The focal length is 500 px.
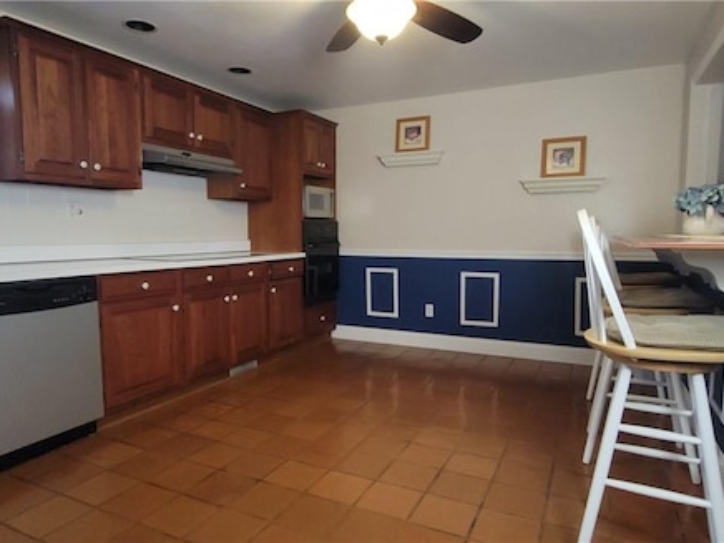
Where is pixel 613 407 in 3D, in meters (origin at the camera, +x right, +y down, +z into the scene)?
(0.77, 0.42, 1.64)

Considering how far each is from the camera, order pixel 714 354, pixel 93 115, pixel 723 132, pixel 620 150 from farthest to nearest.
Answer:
pixel 620 150
pixel 723 132
pixel 93 115
pixel 714 354

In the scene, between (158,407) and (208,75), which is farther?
(208,75)

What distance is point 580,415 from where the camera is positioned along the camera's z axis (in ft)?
9.37

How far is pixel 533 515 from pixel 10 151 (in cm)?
275

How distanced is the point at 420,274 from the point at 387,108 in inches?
57.7

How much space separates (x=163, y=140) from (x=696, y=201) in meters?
2.78

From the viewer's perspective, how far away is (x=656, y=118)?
3.69 metres

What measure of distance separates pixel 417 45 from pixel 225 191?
5.78 ft

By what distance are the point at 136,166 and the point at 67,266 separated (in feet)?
2.64

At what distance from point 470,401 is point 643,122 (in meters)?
2.33

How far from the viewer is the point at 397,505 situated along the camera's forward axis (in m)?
1.86

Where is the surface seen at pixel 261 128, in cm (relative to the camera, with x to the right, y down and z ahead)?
(-83, -117, 401)

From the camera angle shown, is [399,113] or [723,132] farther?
[399,113]

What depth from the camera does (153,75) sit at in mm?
2942

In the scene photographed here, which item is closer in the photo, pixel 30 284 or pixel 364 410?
pixel 30 284

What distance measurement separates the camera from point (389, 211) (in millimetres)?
4455

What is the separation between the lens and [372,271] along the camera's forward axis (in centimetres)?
454

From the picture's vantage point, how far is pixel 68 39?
244 centimetres

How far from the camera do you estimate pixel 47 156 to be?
92.3 inches

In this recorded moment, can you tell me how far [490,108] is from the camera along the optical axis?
160 inches

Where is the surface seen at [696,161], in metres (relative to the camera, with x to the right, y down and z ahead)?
(2.00, -0.66, 3.28)

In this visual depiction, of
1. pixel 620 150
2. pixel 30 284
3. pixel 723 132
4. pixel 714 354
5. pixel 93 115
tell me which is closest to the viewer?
pixel 714 354
